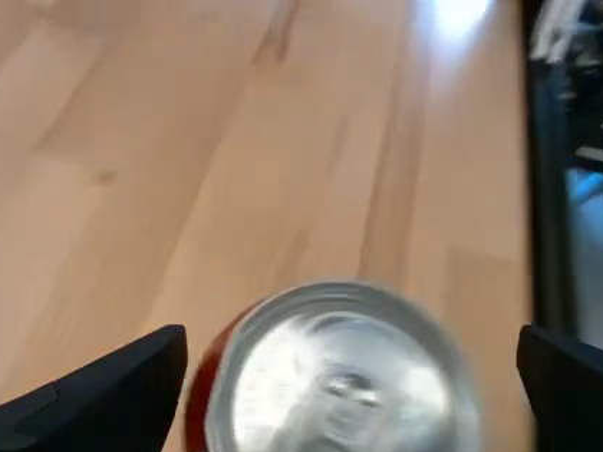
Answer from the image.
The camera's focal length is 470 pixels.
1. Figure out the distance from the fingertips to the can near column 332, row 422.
1.0 inches
